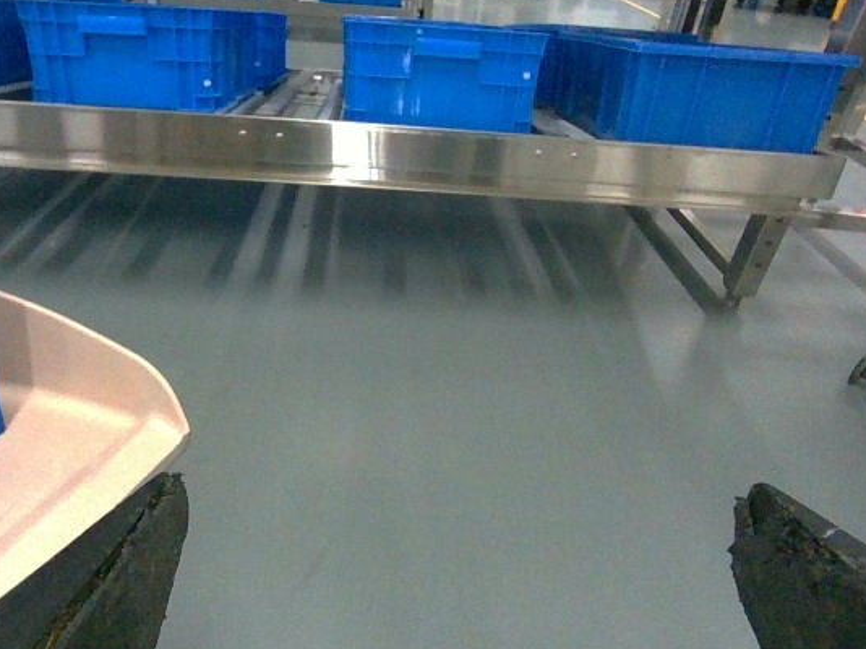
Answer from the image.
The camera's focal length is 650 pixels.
- What is the longest dimension of the crates near (446, 72), in cm?
- around 31.3 cm
- Is the crates near (446, 72) small enough across to fit a 8.2 cm opening?
- no
- In this picture, how far from the camera is the crates near (446, 72), in cm?
- around 106.3 cm
